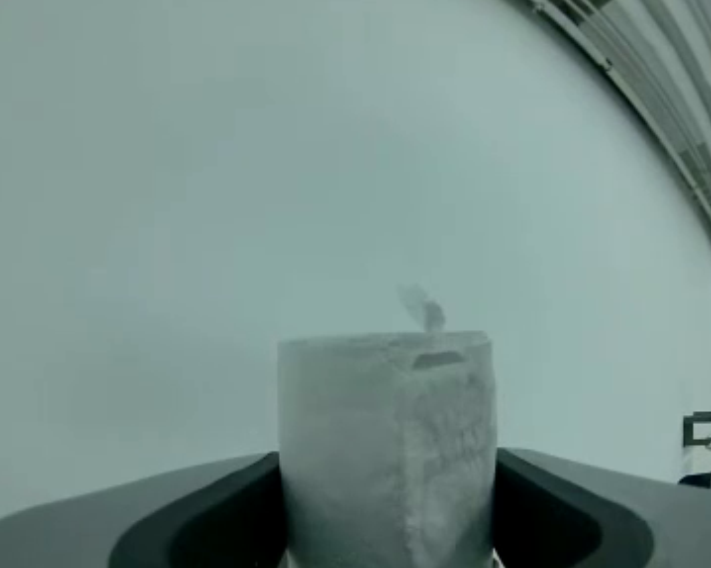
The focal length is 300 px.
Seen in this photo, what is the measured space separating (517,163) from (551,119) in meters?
0.296

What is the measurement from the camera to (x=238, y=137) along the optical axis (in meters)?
0.281

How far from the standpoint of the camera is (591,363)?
1.286ft

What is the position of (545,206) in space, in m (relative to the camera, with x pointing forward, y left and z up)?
(0.449, -0.325, 0.138)

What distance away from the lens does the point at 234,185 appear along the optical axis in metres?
0.267

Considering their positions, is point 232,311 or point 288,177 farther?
point 288,177

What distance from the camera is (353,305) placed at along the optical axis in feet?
0.904

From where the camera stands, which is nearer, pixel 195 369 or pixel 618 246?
pixel 195 369

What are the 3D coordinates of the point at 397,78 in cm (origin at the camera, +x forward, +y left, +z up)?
(39.7, -5.6, 31.0)

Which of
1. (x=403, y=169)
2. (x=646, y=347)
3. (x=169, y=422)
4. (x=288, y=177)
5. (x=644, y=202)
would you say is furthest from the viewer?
(x=644, y=202)

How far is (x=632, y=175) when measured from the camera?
778 mm

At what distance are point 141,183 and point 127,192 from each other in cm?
1.5

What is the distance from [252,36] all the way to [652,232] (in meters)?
1.197

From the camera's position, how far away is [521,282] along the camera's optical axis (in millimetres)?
371

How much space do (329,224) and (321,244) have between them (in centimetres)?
2.3

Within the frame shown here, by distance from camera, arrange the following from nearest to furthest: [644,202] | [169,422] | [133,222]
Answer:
[169,422], [133,222], [644,202]

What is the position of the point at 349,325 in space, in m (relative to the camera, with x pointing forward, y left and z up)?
(0.268, 0.006, -0.038)

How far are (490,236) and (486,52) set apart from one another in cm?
52.3

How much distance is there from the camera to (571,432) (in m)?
0.337

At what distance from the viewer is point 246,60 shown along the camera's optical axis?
1.021 ft

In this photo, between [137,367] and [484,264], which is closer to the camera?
[137,367]

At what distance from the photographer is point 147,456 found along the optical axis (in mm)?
184

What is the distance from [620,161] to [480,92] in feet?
2.367
